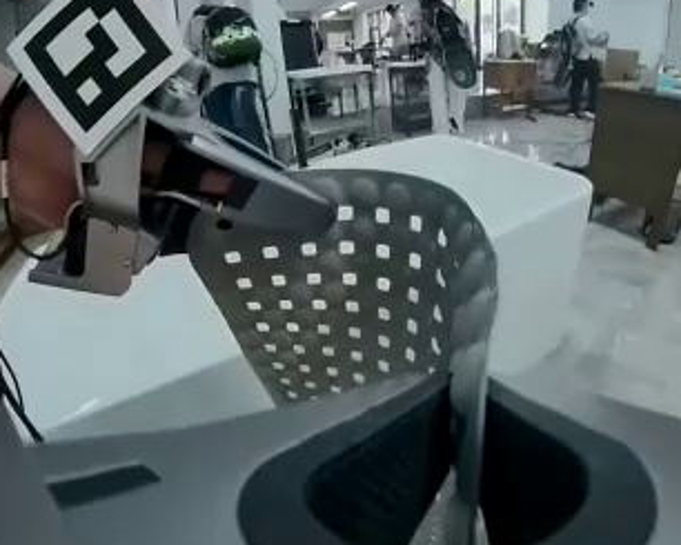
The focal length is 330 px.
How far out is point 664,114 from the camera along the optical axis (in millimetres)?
829

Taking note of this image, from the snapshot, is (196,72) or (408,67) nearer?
(196,72)

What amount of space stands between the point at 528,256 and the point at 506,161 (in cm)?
40.3

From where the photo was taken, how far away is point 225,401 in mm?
517

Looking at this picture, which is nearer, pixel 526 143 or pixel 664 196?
pixel 664 196

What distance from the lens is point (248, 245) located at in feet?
0.72

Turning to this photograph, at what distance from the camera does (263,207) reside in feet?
0.65

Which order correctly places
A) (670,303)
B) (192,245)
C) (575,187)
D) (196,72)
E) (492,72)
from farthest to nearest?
1. (492,72)
2. (670,303)
3. (575,187)
4. (192,245)
5. (196,72)

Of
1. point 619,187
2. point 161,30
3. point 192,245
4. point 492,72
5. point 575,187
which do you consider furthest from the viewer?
point 492,72

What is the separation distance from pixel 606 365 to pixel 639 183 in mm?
908

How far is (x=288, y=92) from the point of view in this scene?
9.232 feet

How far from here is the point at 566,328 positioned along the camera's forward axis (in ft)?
3.29

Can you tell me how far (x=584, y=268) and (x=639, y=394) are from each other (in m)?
0.65

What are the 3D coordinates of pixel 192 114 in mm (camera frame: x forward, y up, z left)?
(187, 87, 91)

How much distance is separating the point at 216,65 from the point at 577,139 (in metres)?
3.20

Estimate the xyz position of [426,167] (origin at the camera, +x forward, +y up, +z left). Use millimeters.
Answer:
(959, 315, -249)

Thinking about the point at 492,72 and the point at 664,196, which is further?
the point at 492,72

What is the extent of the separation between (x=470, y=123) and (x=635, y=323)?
3306 millimetres

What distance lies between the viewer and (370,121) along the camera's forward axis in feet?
9.99

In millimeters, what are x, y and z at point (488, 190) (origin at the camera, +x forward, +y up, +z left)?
(771, 204, -368)

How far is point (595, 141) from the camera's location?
1197 mm

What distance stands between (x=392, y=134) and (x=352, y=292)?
3556mm

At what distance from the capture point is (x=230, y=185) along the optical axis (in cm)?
18.3
